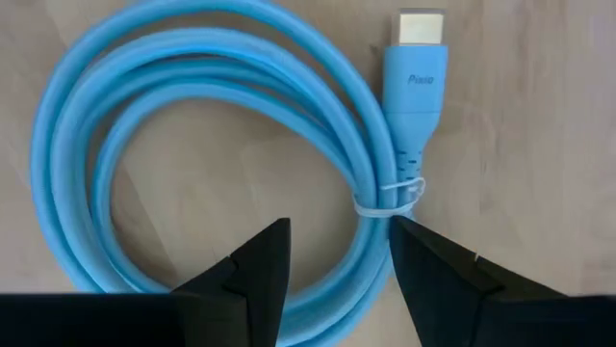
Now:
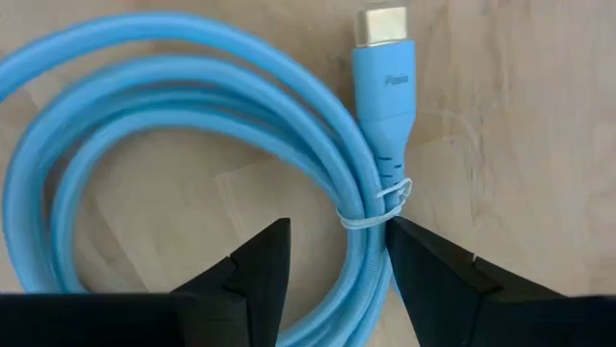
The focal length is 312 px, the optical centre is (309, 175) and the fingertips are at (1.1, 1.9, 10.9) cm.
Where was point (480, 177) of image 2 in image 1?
[493, 172]
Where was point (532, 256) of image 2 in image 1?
[530, 251]
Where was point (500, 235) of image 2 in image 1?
[504, 228]
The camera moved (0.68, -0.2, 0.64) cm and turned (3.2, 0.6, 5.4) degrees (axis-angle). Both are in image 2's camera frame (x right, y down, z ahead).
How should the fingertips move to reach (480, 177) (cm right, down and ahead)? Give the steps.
Same point in image 1: (493, 172)
Lens distortion: small
With the camera's turn undone = (493, 172) rotated by (-3.2, -0.6, -5.4) degrees = (488, 172)
Shift in x = 488 - 480 = 8 px, too small to triangulate
Depth ≈ 11.5 cm
Right of the camera = (x - centre x) × depth / focal length = (480 - 309) × 11.5 / 312 = 6.3 cm
Down from the camera = (y - centre y) × depth / focal length = (177 - 175) × 11.5 / 312 = 0.1 cm
Offset = (right, down, depth) - fingertips = (6.3, 0.1, 11.5) - (1.1, 1.9, 10.9) = (5.2, -1.8, 0.6) cm
Between the fingers? no
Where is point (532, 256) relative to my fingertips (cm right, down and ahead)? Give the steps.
Same point in image 1: (530, 251)
Lens distortion: small
With the camera's turn undone = (530, 251) rotated by (-3.2, -0.6, -5.4) degrees = (535, 248)
Shift in y = 248 - 256 = -8 px, too small to triangulate
Depth ≈ 13.0 cm
Right of the camera = (x - centre x) × depth / focal length = (532 - 309) × 13.0 / 312 = 9.3 cm
Down from the camera = (y - centre y) × depth / focal length = (256 - 175) × 13.0 / 312 = 3.4 cm
Offset = (right, down, depth) - fingertips = (9.3, 3.4, 13.0) - (1.1, 1.9, 10.9) = (8.2, 1.5, 2.1) cm
Between the fingers? no
